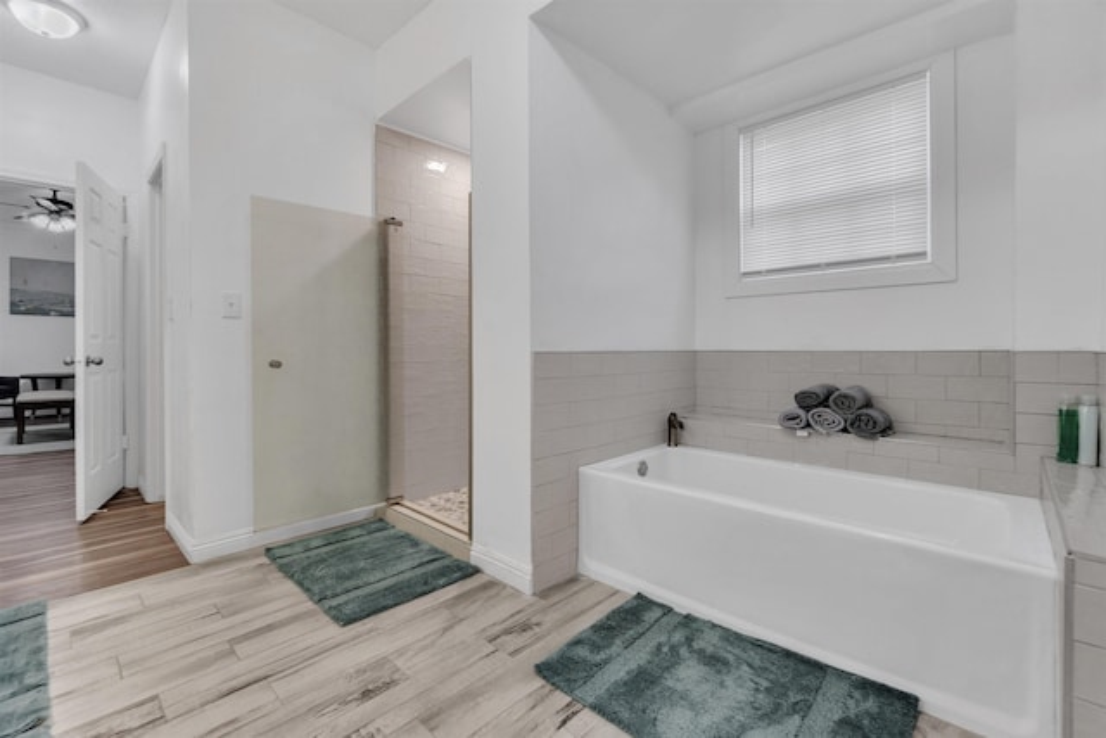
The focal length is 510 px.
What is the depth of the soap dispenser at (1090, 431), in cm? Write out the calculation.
Opposite edges: (1088, 395), (1088, 466)
Physical size ≈ 23.9 cm
Size in pixels = 466 - 395 = 71 px
Depth = focal length · physical size / size in pixels = 510 · 23.9 / 71 = 171.7 cm
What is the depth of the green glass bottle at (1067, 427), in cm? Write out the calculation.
Opposite edges: (1068, 398), (1066, 463)
Physical size ≈ 22.2 cm
Size in pixels = √((1068 - 1066)² + (463 - 398)²) = 65 px
Depth = focal length · physical size / size in pixels = 510 · 22.2 / 65 = 174.2 cm
